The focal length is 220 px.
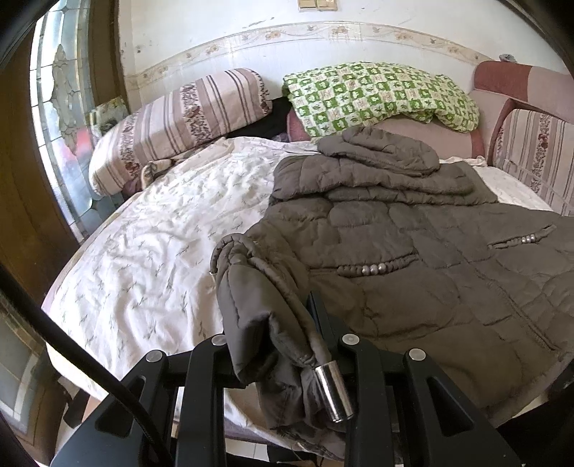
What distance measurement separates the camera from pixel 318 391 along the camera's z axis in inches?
2.65

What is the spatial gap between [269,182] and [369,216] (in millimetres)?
290

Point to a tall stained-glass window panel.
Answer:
(54,119)

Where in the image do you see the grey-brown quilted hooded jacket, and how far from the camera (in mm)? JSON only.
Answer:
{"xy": [412, 280], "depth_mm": 201}

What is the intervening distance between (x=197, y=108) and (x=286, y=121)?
1.106ft

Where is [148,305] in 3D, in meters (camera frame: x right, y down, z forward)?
(-0.173, 0.081, 0.232)

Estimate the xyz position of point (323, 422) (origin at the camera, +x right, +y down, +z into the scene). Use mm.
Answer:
(16, 76, 69)

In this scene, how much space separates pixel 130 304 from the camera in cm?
23.3

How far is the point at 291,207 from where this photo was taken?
32.8 cm

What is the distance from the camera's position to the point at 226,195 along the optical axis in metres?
0.470

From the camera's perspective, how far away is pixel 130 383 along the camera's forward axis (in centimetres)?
5.0

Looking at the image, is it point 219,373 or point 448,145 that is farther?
point 448,145

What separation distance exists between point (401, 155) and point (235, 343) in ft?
1.542

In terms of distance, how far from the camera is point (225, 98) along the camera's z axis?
0.615 m

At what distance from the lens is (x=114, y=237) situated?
1.251 ft

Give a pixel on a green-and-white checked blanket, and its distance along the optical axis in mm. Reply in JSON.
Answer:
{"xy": [377, 93], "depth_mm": 536}

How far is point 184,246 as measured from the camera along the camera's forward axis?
32.2 centimetres

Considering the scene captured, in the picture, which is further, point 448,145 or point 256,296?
point 448,145

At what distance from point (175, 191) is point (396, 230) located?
1.813 feet

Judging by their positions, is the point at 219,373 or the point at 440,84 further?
the point at 440,84
